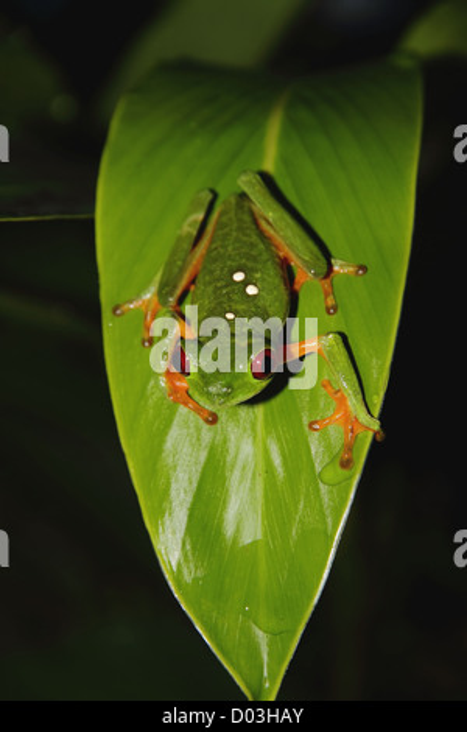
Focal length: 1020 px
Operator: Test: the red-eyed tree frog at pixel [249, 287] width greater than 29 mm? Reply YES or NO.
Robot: YES.
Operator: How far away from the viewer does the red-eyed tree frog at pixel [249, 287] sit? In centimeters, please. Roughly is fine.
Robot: 24
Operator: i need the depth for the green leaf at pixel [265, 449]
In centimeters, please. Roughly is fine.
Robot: 23
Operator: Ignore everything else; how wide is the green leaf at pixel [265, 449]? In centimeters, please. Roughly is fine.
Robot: 6
